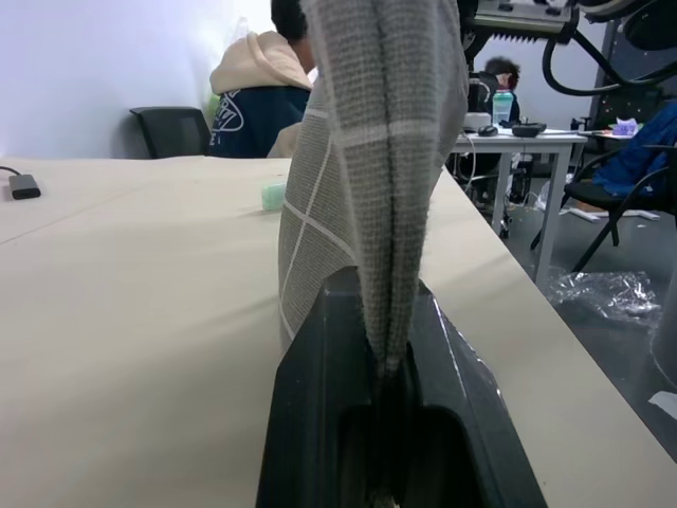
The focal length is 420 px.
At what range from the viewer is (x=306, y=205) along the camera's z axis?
0.444ft

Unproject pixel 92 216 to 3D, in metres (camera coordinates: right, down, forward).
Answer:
(-0.243, -0.039, 0.413)

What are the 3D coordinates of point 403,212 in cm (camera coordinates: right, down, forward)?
(1.0, -0.6, 6.2)

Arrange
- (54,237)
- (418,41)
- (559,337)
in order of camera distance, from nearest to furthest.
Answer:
(418,41) < (559,337) < (54,237)

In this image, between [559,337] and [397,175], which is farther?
[559,337]

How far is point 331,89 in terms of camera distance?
0.063 m

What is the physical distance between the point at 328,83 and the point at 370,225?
0.074 ft

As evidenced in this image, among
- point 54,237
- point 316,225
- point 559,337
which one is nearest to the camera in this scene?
point 316,225

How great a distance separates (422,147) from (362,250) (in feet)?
0.058

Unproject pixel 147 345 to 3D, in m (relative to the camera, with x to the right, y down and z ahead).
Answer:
(-0.092, 0.044, 0.202)

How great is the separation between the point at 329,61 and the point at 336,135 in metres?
0.011

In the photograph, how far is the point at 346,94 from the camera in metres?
0.063

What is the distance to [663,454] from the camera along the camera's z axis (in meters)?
0.134

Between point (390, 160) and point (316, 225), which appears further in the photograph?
point (316, 225)

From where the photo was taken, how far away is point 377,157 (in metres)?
0.062

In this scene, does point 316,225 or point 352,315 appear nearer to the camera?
point 352,315

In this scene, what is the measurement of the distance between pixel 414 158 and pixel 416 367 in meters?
0.031

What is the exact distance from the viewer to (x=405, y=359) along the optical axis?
0.064 meters

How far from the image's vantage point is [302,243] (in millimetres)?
139

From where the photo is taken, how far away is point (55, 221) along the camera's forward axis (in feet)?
1.304

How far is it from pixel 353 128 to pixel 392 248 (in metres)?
0.019

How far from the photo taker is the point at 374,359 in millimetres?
64
